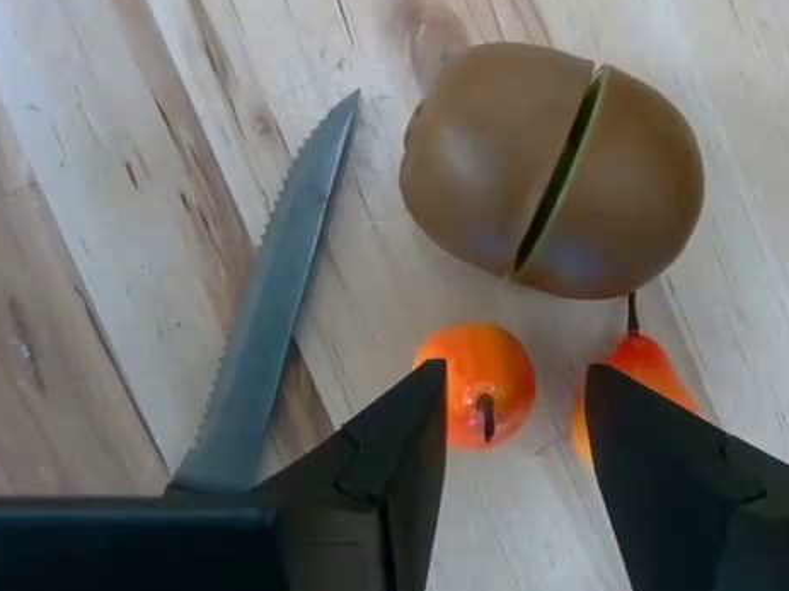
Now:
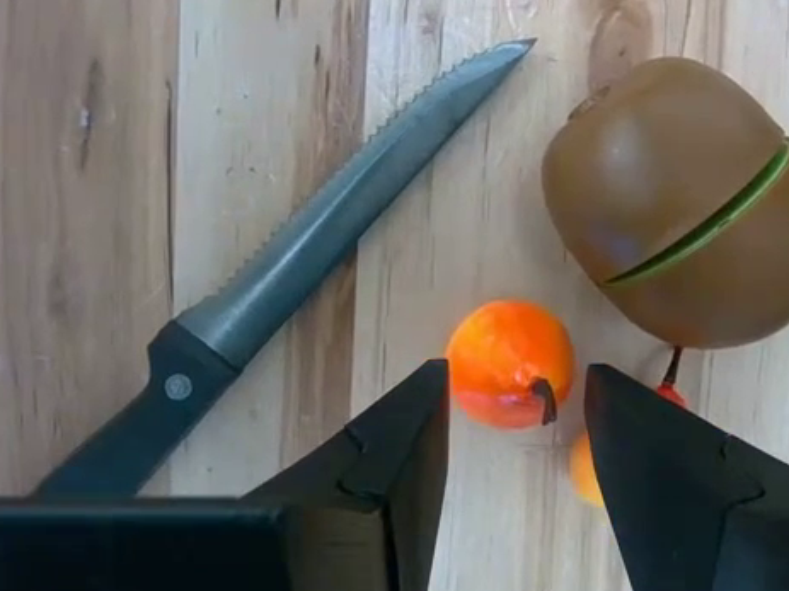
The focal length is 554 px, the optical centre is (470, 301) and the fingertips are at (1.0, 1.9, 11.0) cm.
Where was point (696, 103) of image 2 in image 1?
[496, 81]
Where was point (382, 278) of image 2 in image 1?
[330, 355]
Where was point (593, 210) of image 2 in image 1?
[458, 215]
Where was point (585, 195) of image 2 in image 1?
[444, 205]
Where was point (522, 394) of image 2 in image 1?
[475, 415]
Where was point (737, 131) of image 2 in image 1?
[548, 86]
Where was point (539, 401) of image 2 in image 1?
[481, 419]
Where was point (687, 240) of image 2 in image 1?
[550, 204]
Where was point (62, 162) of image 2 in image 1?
[26, 396]
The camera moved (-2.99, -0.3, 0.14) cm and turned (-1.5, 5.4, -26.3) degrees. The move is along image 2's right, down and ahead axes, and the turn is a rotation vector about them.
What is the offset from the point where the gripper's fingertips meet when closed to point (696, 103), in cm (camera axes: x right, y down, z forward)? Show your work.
Same point in image 1: (496, 81)
Lens distortion: small
Without the rotation = (496, 81) rotated by (1.5, -5.4, 26.3) degrees = (544, 89)
Disparity in x = 544 - 696 = -152 px
Pixels from centre = 544 - 470 = 74 px
Depth = (focal length * move right - pixels from centre * move ahead) / disparity = (554 * (-2.99) - 74 * 0.14) / (-152) = (-1656.46 - 10.36) / (-152) = -1666.82 / (-152) = 11.0 cm
Right of the camera = (x - centre x) * depth / focal length = (696 - 470) * 11.0 / 554 = 4.5 cm
Down from the camera = (y - centre y) * depth / focal length = (103 - 301) * 11.0 / 554 = -3.9 cm
From the fingertips = (right, down, depth) - fingertips = (4.5, -3.9, 11.0) - (1.0, 1.9, 11.0) = (3.5, -5.8, 0.0) cm
Is that point where the fingertips would close? no
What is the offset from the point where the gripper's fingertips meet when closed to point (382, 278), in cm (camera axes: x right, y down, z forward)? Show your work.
Same point in image 1: (330, 355)
Lens distortion: small
Without the rotation = (330, 355) rotated by (1.5, -5.4, 26.3) degrees = (268, 261)
Disparity in x = 268 - 382 = -114 px
Pixels from centre = 268 - 470 = -202 px
Depth = (focal length * move right - pixels from centre * move ahead) / disparity = (554 * (-2.99) - (-202) * 0.14) / (-114) = (-1656.46 - (-28.28)) / (-114) = -1628.18 / (-114) = 14.3 cm
Right of the camera = (x - centre x) * depth / focal length = (382 - 470) * 14.3 / 554 = -2.3 cm
Down from the camera = (y - centre y) * depth / focal length = (278 - 301) * 14.3 / 554 = -0.6 cm
From the fingertips = (right, down, depth) - fingertips = (-2.3, -0.6, 14.3) - (1.0, 1.9, 11.0) = (-3.3, -2.5, 3.3) cm
Is that point where the fingertips would close? no
